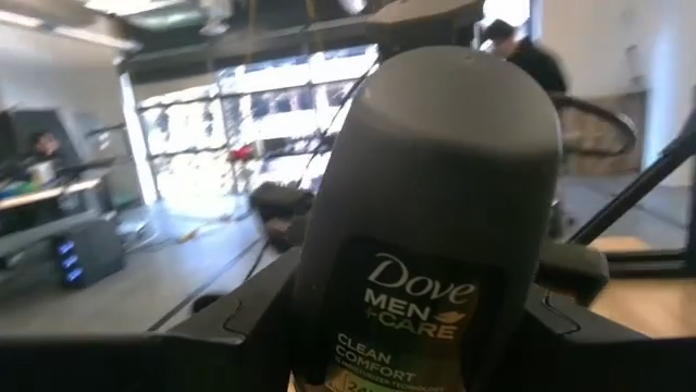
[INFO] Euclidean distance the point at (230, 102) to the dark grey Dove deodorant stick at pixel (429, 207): 4.92 m
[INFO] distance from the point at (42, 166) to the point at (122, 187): 1.49 m
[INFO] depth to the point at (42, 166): 3.10 m
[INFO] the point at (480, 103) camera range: 0.06 m
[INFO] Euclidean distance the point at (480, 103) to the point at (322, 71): 4.47 m
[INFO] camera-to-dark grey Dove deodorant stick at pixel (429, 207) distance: 0.06 m
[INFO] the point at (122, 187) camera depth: 4.56 m
